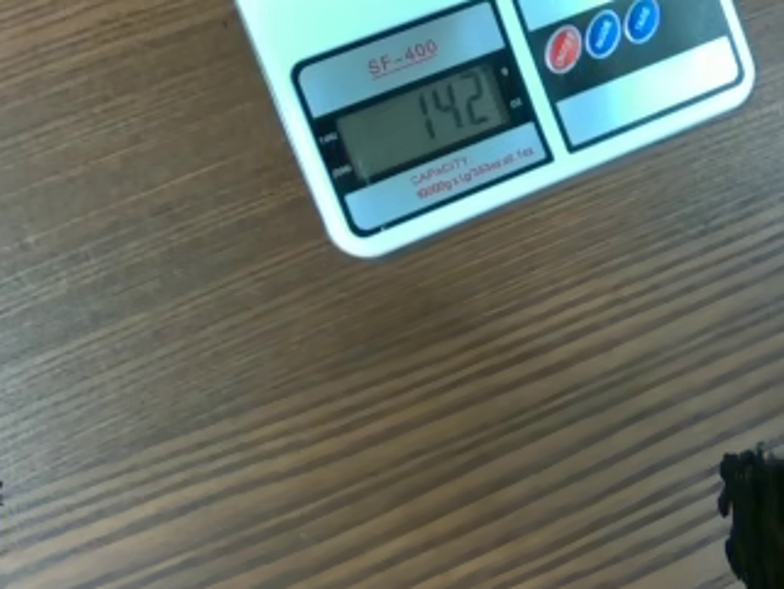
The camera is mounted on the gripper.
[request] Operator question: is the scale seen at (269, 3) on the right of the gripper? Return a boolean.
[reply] false
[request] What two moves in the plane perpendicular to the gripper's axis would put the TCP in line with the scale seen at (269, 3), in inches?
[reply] 1.3 in to the left, 1.0 in up
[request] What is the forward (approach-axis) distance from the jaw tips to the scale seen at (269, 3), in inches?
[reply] about 6.5 in
